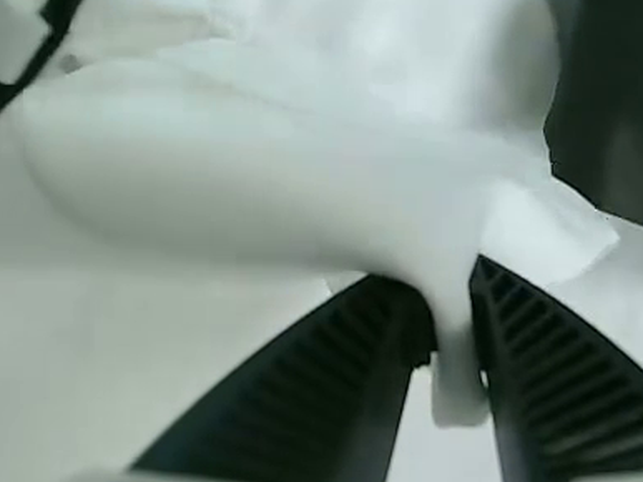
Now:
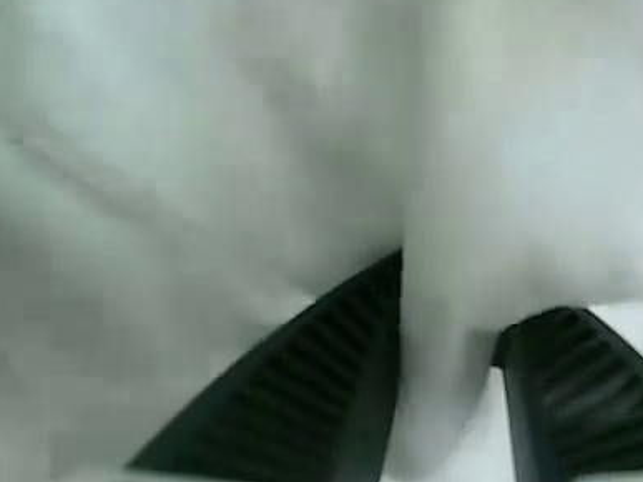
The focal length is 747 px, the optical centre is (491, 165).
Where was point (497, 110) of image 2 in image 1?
out of view
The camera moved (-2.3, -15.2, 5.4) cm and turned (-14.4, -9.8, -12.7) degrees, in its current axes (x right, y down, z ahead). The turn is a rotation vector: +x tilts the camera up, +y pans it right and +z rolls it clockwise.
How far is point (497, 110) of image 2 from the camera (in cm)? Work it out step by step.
Same point in image 1: out of view, so can't triangulate
Estimated depth: about 12.9 cm
